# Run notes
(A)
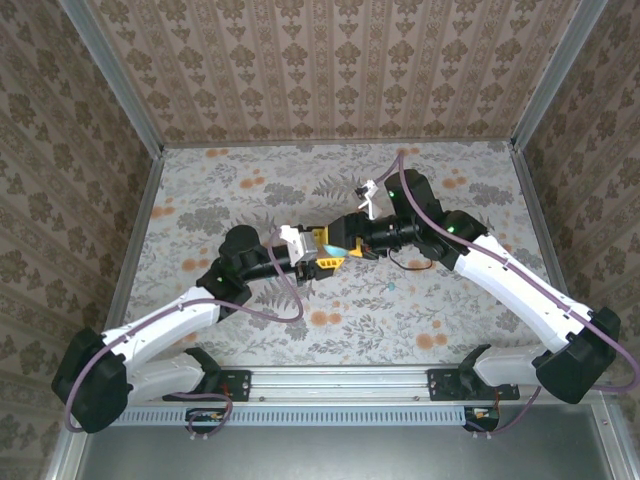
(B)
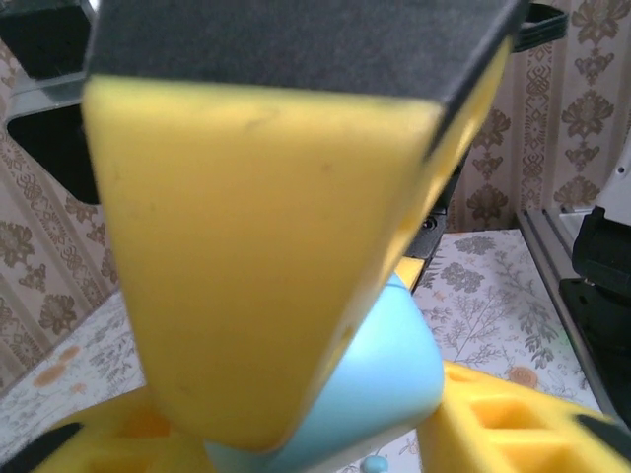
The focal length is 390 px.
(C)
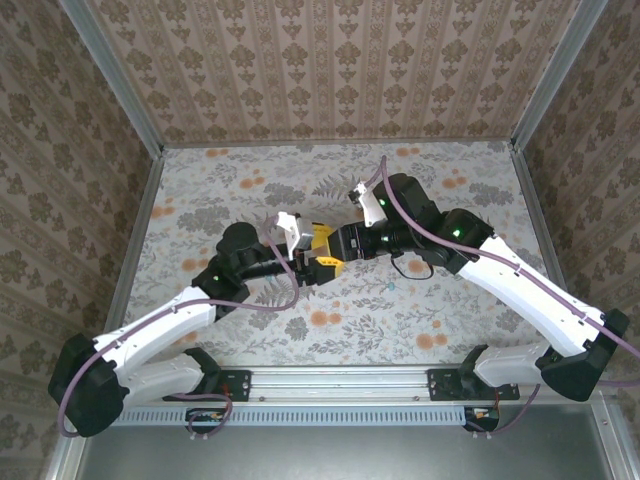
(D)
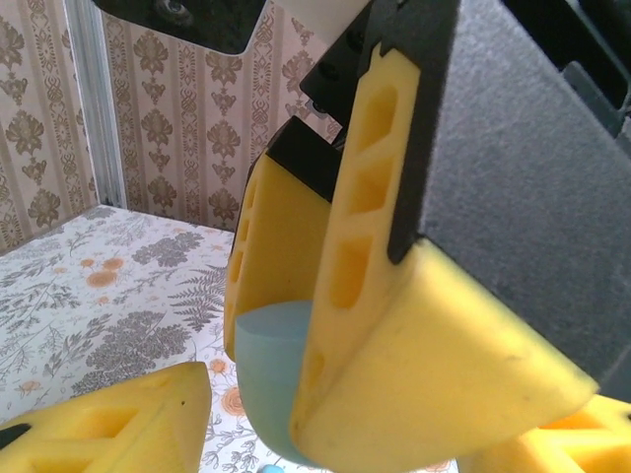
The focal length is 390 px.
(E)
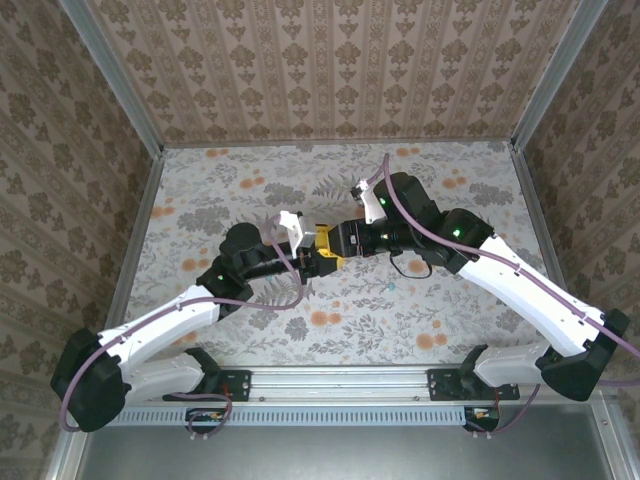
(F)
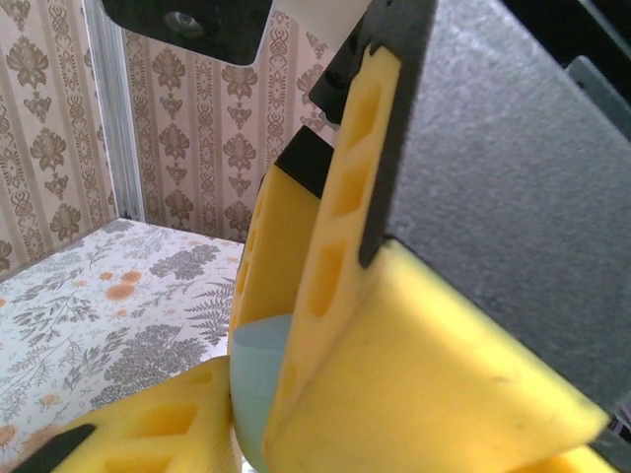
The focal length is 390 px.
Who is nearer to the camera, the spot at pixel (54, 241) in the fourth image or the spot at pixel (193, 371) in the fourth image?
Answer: spot at pixel (193, 371) in the fourth image
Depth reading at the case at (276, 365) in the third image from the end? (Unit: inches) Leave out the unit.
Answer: 2.8
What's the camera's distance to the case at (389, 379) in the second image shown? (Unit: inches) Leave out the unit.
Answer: 2.4
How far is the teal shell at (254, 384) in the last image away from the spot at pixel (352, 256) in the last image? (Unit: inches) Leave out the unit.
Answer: 1.5
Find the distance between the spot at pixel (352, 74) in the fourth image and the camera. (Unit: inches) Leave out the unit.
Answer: 3.8
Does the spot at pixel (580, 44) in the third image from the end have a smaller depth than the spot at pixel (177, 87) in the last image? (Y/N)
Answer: Y.
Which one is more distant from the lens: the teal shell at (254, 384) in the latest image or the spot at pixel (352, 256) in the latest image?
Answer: teal shell at (254, 384) in the latest image
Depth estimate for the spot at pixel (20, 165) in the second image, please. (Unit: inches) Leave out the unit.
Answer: 23.3
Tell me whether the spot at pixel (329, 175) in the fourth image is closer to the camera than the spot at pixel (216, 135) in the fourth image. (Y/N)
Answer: Y.
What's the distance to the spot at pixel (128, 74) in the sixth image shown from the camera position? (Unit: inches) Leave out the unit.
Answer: 28.6
